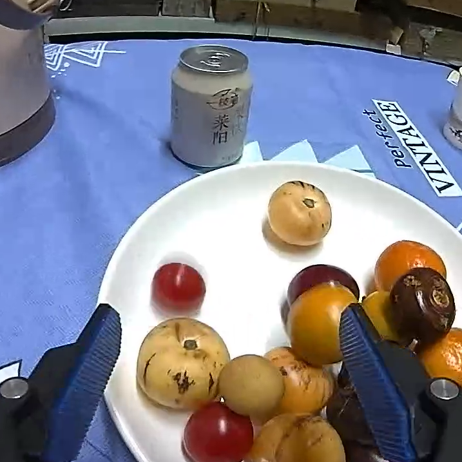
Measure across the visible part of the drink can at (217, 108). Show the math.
Real size ≈ 6.3 cm
Opposite edges: (170, 106), (249, 110)
Size in the image = √((249 - 170)² + (110 - 106)²) = 79 px
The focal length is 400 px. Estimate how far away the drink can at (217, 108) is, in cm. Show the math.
Distance from the camera = focal length · real size / size in the image = 400 · 6.3 / 79 = 31.9 cm
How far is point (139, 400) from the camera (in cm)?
17.2
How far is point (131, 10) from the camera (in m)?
1.156
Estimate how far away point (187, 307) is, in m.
0.209
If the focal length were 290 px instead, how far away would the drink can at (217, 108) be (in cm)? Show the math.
Distance from the camera = focal length · real size / size in the image = 290 · 6.3 / 79 = 23.1 cm
